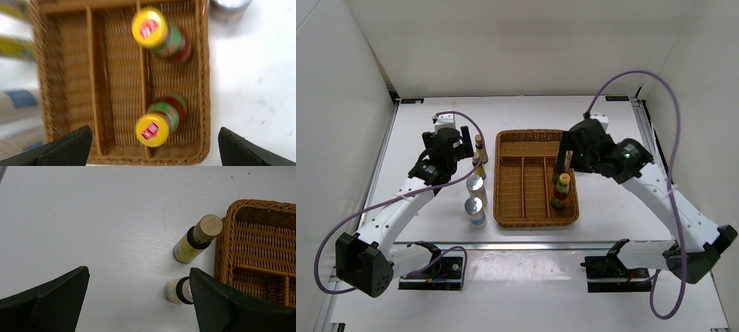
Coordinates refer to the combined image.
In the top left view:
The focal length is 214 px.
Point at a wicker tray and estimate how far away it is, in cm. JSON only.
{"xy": [204, 83], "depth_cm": 32.9}
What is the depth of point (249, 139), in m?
0.388
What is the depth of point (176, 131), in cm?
40.2
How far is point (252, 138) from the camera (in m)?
0.387
